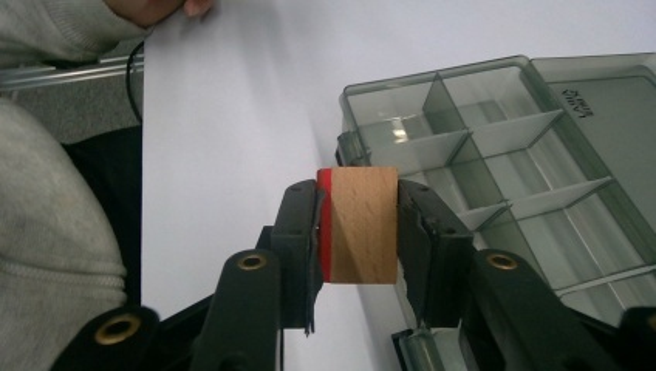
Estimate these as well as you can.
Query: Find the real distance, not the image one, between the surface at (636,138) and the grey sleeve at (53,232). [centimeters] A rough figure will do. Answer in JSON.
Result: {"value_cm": 42}
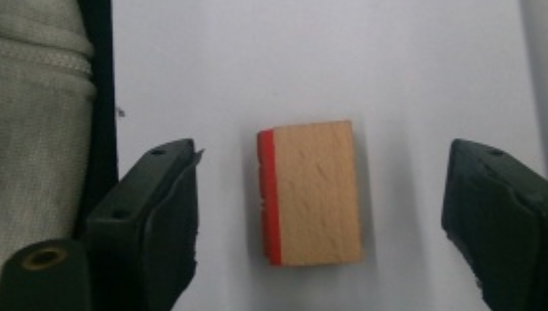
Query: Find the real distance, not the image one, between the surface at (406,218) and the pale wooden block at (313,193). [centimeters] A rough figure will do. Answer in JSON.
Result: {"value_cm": 3}
